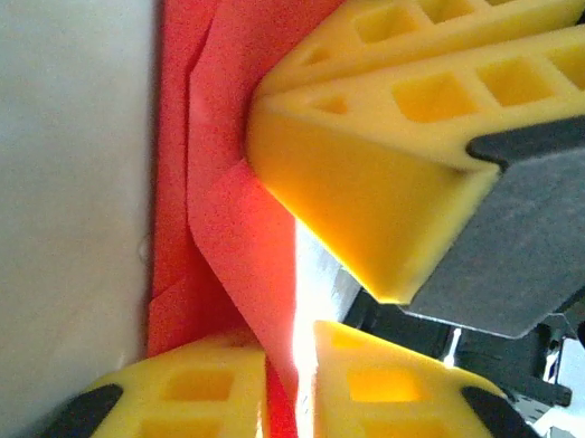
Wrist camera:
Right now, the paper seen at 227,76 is 5.7 centimeters from the gripper tips.
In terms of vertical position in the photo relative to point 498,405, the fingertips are further up.
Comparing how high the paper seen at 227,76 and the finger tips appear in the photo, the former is higher.
